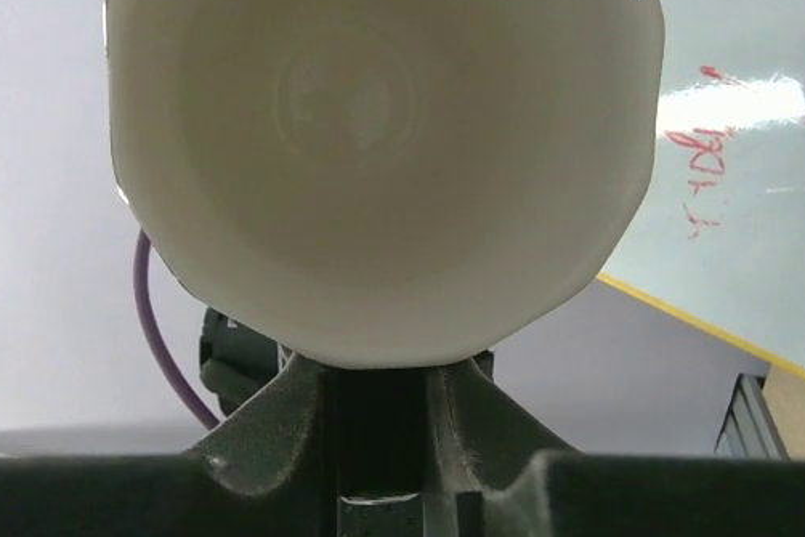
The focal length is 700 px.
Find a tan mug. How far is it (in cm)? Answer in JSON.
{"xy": [387, 20], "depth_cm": 11.2}
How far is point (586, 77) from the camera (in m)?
0.10
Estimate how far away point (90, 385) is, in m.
0.83
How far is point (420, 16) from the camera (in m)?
0.11
